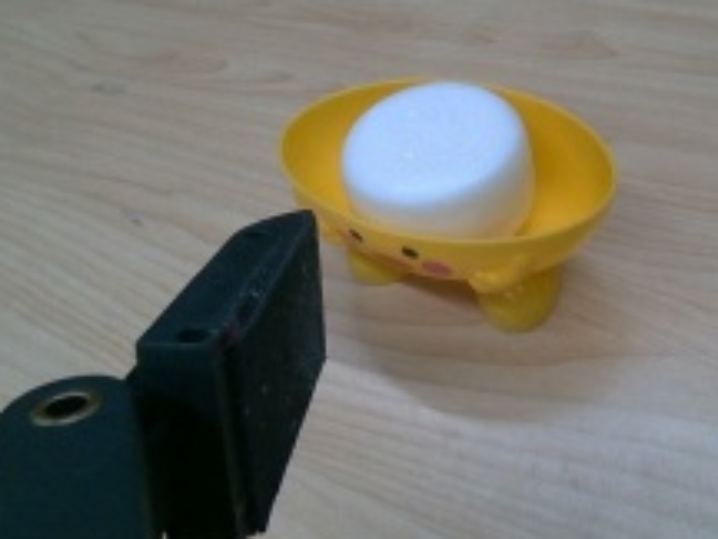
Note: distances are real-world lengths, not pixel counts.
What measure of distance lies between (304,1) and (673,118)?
0.253 metres

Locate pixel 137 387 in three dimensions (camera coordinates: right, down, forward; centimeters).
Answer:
(-2.0, 1.1, 7.3)

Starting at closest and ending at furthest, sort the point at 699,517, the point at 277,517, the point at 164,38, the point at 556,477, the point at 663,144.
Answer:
the point at 699,517, the point at 556,477, the point at 277,517, the point at 663,144, the point at 164,38

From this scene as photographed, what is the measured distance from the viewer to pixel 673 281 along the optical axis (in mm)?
249

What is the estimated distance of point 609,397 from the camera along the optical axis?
0.229m

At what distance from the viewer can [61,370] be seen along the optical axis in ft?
1.014

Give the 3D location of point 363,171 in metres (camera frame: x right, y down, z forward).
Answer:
(0.002, -0.032, 0.238)

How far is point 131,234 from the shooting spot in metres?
0.353

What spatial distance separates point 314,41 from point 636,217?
9.08 inches

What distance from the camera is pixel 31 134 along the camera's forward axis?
0.437m

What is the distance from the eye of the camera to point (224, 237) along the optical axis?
0.333 m

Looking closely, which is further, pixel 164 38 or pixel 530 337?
pixel 164 38

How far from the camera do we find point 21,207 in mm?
393

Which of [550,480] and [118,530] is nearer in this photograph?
[118,530]

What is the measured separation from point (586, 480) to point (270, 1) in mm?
366

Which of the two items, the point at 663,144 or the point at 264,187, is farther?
the point at 264,187

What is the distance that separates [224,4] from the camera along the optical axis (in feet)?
1.576

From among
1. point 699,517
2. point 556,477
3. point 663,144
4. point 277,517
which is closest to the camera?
point 699,517

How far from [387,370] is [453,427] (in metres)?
0.034

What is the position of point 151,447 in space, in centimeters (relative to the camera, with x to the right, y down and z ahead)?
(-1.8, 1.6, 6.9)

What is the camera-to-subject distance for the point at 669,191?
275mm

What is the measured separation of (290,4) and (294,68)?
0.237 feet

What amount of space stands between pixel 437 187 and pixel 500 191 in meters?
0.020
